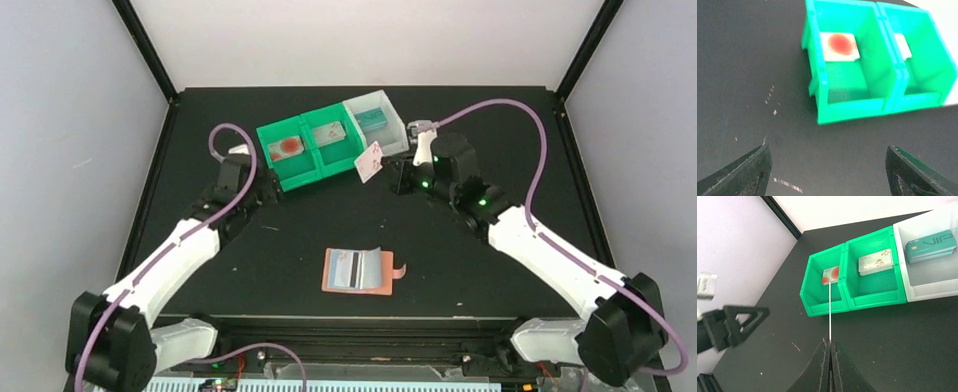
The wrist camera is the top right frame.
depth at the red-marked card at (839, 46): 0.301 m
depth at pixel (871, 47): 0.277 m
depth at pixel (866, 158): 0.253 m
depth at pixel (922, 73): 0.324 m
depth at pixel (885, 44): 0.243 m
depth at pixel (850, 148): 0.251 m
